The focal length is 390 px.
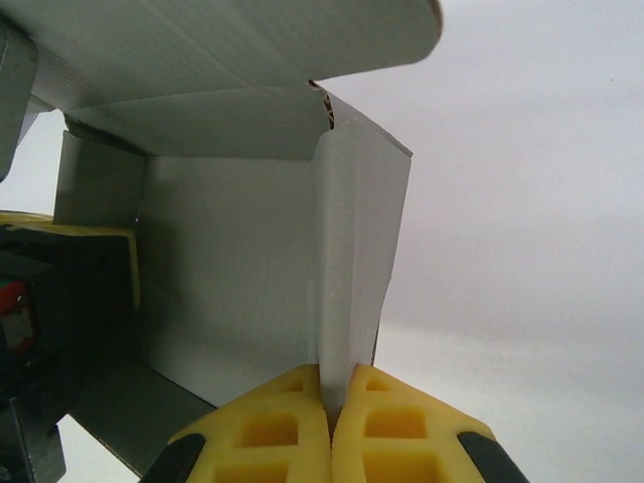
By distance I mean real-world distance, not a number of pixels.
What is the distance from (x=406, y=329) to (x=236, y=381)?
0.413ft

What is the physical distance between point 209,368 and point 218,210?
0.067m

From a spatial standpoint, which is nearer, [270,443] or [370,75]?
[270,443]

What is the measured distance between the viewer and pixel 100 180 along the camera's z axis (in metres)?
0.182

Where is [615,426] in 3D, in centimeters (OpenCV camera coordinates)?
(14.3, 9.1, 19.1)

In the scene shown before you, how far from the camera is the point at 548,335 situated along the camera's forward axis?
22.0 centimetres

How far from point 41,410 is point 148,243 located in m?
0.086

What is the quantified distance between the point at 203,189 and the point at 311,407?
0.121 m

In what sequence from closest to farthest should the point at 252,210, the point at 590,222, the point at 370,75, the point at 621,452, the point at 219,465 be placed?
1. the point at 219,465
2. the point at 252,210
3. the point at 621,452
4. the point at 590,222
5. the point at 370,75

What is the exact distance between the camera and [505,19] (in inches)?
14.01

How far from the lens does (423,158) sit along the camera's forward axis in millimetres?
309

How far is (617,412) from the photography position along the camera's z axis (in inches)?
7.63

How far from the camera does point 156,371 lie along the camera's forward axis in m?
0.184

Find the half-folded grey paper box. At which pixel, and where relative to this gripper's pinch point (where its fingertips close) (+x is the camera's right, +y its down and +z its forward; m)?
[231,262], offset (-0.039, -0.027, 0.068)

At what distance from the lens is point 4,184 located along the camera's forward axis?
0.500 m

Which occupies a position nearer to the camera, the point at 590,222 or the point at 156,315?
the point at 156,315

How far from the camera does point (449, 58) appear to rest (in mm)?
354

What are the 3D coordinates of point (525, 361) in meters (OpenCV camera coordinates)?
(0.112, 0.067, 0.217)
